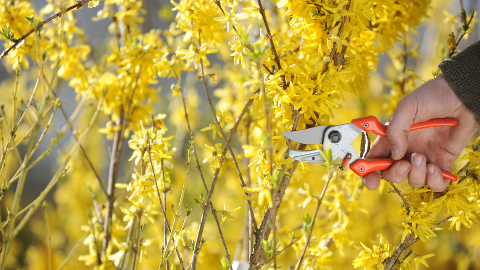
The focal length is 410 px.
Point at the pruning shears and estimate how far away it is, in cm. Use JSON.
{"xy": [348, 137], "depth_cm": 48.5}
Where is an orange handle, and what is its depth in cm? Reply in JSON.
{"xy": [382, 166], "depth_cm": 49.5}
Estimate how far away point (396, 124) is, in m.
0.49
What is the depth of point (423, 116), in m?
0.51
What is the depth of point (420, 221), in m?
0.45
